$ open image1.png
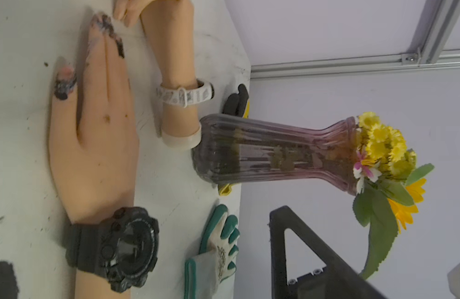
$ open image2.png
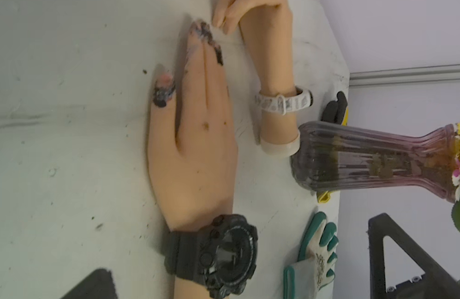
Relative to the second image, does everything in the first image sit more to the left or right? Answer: left
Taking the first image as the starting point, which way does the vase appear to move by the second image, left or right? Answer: right
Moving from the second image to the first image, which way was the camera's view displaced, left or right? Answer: right
